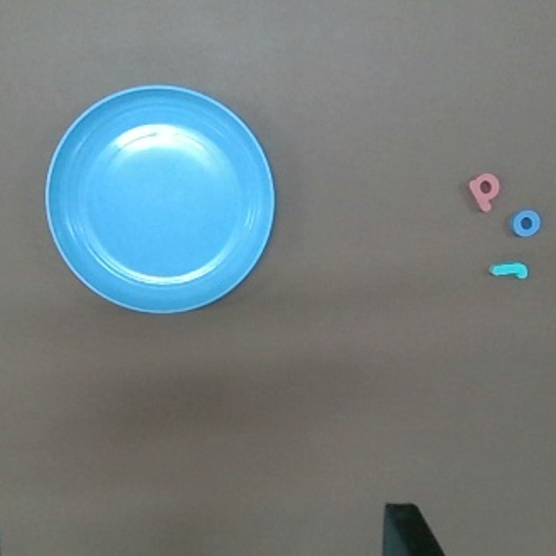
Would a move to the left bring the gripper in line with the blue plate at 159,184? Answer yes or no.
yes
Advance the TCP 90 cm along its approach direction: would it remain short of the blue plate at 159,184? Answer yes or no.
no
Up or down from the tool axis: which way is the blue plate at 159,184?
up
